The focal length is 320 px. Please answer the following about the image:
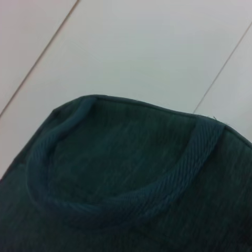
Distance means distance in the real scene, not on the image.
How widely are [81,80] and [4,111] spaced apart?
120 millimetres

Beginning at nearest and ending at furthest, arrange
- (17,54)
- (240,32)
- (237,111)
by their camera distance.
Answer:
(17,54), (240,32), (237,111)

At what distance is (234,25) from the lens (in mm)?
685

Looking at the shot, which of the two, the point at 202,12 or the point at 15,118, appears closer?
the point at 15,118

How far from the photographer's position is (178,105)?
2.196 ft

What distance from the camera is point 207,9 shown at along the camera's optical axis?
23.90 inches

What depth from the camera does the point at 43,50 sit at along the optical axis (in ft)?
1.393

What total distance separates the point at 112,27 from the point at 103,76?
7.7cm

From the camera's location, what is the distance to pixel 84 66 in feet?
1.570

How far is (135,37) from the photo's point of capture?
51.9cm

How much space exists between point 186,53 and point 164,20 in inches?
3.87

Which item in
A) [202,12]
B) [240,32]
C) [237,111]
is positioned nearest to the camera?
[202,12]

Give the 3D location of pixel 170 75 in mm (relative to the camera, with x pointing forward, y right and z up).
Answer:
(615, 87, 98)

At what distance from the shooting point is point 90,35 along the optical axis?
46.2cm

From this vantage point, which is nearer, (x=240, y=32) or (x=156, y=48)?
(x=156, y=48)

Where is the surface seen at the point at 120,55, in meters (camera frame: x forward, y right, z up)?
(0.513, -0.009, 0.113)

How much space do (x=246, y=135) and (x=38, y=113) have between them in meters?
0.695

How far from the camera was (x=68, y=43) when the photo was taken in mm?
445

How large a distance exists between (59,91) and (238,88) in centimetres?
51.3

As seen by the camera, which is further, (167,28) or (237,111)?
(237,111)

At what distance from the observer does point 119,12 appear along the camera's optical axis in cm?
48.0

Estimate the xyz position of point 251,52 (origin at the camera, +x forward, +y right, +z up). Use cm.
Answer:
(78.0, 30.6, 17.9)

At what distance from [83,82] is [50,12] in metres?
0.114
